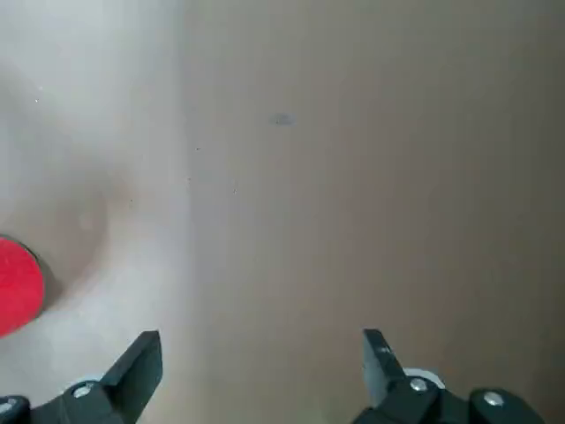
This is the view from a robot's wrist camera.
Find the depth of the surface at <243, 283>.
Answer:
approximately 0.644 m
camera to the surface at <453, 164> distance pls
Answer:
approximately 0.627 m
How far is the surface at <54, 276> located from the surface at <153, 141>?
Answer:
approximately 0.318 m
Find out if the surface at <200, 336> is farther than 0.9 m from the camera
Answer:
no
